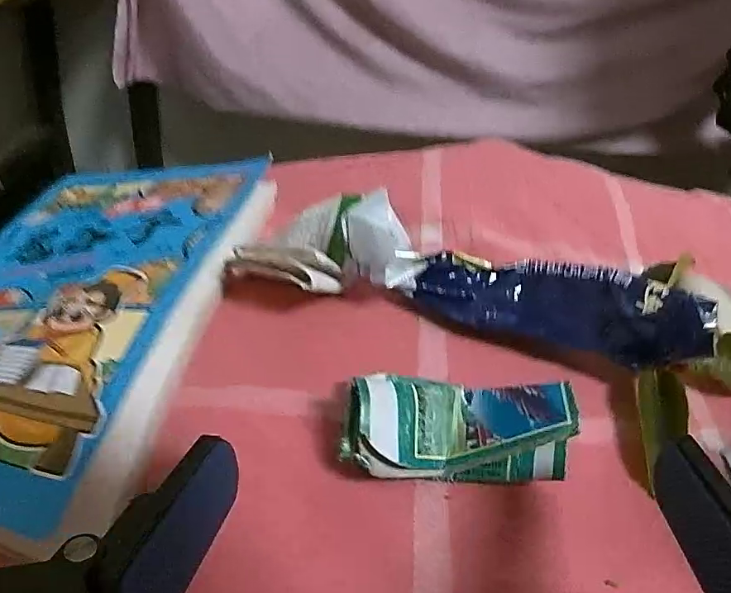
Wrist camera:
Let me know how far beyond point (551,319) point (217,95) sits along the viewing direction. 70.7 centimeters
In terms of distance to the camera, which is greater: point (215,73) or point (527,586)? point (215,73)
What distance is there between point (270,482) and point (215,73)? 87.4 centimeters
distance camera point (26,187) 97.2 centimeters
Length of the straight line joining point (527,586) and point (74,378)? 13.7 centimeters
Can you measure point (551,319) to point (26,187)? 120.9 centimeters
